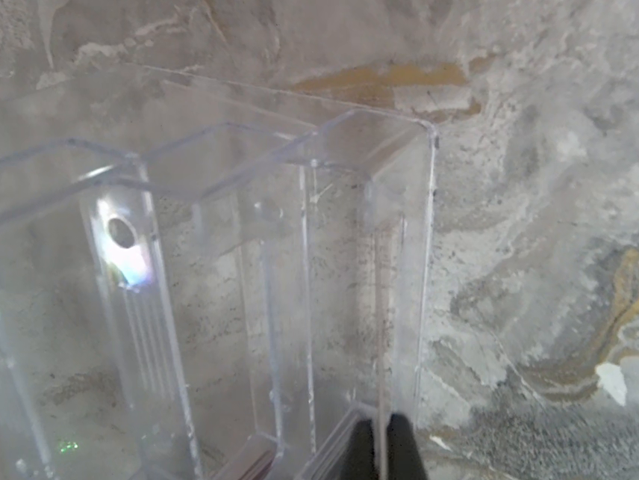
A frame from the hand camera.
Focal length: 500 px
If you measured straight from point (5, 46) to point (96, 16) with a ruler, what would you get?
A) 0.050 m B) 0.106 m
A)
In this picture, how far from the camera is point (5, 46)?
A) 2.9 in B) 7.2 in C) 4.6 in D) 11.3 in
B)
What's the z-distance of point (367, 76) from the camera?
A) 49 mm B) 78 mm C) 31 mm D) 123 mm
D)
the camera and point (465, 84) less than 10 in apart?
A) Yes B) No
A)
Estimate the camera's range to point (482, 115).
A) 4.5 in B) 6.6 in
A)
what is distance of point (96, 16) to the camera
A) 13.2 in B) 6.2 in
B)
